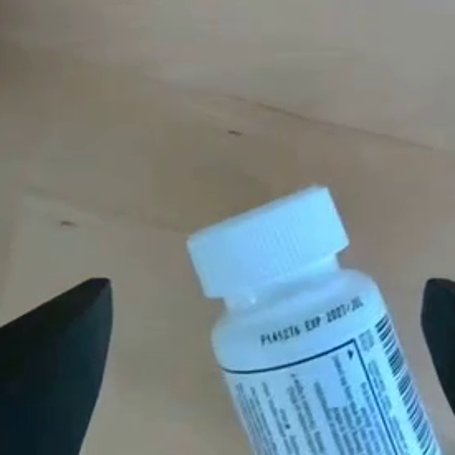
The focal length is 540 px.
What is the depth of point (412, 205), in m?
0.168
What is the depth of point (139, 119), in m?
0.170
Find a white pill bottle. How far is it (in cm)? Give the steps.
Position in the image: (323, 354)
Edges: (232, 398), (398, 336)
Span in pixels = sqrt((398 - 232)^2 + (398 - 336)^2) = 177 px
True span: about 4.3 cm
Distance = focal length * true span / span in pixels = 540 * 4.3 / 177 = 13.1 cm
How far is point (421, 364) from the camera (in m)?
0.177
